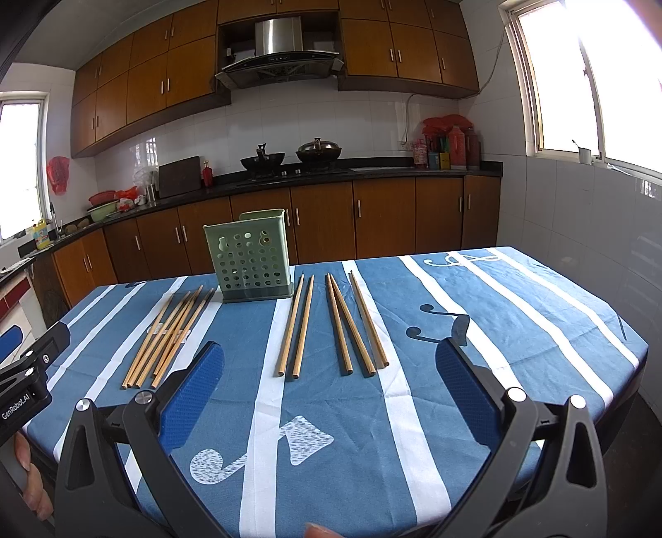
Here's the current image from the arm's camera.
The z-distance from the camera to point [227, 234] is 0.4 meters.
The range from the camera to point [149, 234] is 1.5 meters.
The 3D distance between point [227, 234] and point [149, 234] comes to 1.6 meters.
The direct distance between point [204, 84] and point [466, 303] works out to 2.0 meters.
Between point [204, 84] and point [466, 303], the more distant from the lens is point [204, 84].
